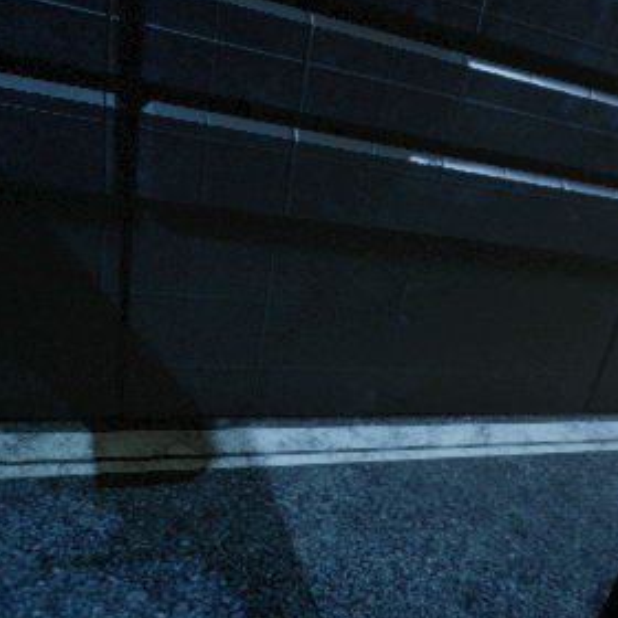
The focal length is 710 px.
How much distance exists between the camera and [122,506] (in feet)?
20.6

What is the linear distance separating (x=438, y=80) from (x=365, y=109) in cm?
75

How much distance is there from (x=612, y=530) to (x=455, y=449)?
78.9 inches

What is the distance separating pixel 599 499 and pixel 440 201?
3.75 m

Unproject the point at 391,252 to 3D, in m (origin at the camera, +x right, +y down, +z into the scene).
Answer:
(0.92, -0.56, 7.57)

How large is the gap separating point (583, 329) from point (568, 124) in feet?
8.93

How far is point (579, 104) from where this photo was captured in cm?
722

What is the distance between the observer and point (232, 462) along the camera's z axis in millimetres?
7126

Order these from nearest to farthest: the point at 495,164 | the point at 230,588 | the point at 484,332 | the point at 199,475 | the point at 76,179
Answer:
the point at 230,588 < the point at 76,179 < the point at 199,475 < the point at 495,164 < the point at 484,332

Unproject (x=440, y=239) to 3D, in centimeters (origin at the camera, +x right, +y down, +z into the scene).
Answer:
(142, -70, 747)

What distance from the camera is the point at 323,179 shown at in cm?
685

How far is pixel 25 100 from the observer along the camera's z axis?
6051 millimetres

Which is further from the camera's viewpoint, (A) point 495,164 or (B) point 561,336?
(B) point 561,336

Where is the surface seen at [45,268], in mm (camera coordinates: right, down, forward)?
(-2193, -286, 6763)

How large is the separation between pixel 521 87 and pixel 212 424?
465 cm

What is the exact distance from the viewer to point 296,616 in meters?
5.27

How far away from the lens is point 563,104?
7.18 meters

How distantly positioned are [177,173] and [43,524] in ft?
10.1

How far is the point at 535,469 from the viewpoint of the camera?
25.6 feet

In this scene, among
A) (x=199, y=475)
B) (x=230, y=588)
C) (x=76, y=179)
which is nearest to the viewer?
(x=230, y=588)

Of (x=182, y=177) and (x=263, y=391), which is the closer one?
(x=182, y=177)

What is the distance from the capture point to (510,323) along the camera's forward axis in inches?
329

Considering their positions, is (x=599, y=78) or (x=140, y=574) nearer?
(x=140, y=574)
